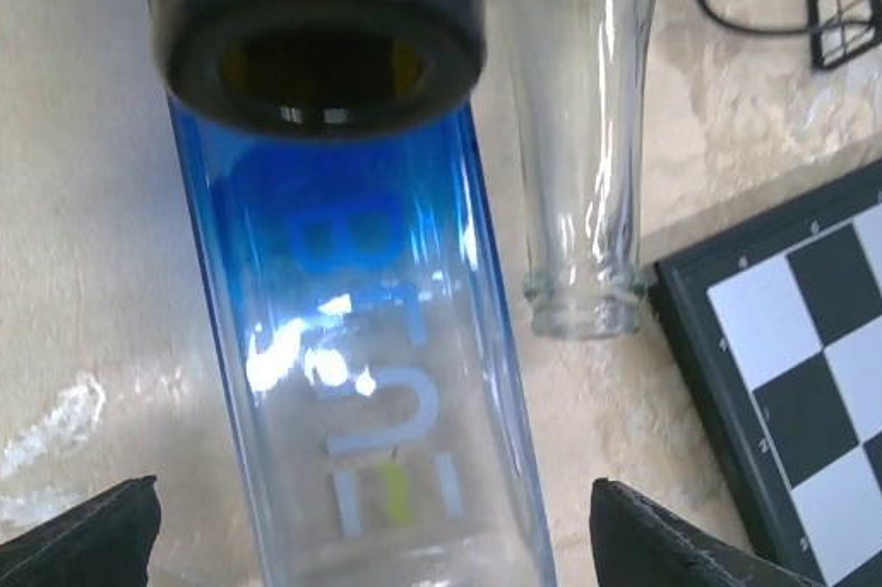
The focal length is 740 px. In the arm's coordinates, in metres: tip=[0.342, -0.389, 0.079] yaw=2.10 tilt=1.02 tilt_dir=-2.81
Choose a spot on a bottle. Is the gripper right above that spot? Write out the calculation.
Bottle: at (343, 226)
Going straight down, the gripper lands at: (365, 494)
Gap right in the picture ≈ -0.008 m
Gap up in the picture ≈ 0.053 m
Picture right, in the arm's axes = (cos(yaw), sin(yaw)) = (cos(2.10), sin(2.10)) = (-0.505, 0.863)
Picture up, in the arm's axes = (-sin(yaw), cos(yaw)) = (-0.863, -0.505)
Move = gap right · picture right + gap up · picture up = -0.008 · (-0.505, 0.863) + 0.053 · (-0.863, -0.505) = (-0.042, -0.034) m
Target = tip + move = (0.342, -0.389) + (-0.042, -0.034) = (0.300, -0.423) m
Length of the move = √((-0.042)² + (-0.034)²) = 0.054 m
Lined up (within 0.02 m)? 0.054 ≥ 0.02, so no
